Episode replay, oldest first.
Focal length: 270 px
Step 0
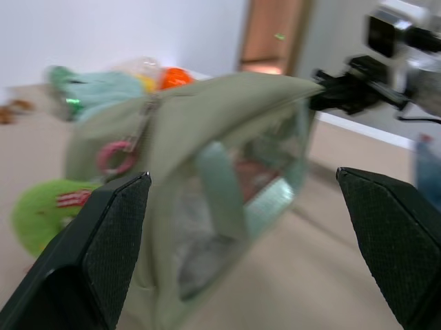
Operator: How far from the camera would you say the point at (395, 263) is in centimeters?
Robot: 6.9
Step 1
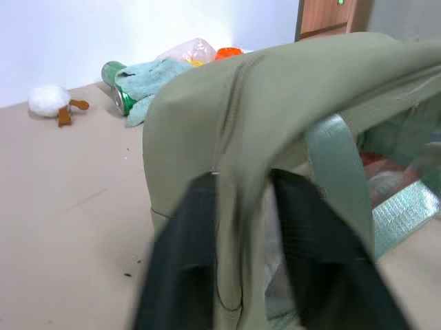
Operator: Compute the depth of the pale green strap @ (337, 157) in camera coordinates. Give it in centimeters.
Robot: 10.7
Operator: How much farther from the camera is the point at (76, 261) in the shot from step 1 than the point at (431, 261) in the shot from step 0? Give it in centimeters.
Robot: 16.6
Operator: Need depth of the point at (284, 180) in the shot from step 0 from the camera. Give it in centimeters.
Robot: 27.4
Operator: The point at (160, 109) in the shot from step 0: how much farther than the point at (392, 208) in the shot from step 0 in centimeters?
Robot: 11.3
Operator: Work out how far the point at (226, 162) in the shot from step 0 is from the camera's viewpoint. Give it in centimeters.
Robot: 16.5
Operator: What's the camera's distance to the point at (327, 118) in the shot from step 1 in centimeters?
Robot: 10.3
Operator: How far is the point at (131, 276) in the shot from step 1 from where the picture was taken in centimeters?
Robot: 21.3
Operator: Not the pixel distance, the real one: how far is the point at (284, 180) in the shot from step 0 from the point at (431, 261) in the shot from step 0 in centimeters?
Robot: 21.6
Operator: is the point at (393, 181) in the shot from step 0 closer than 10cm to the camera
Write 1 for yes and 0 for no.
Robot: 1
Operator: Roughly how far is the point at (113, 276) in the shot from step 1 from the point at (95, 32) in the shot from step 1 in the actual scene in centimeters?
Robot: 56.3
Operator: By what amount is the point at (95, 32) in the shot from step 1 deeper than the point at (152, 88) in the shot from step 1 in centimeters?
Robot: 13.6
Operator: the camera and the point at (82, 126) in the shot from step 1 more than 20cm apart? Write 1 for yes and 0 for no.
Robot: 1
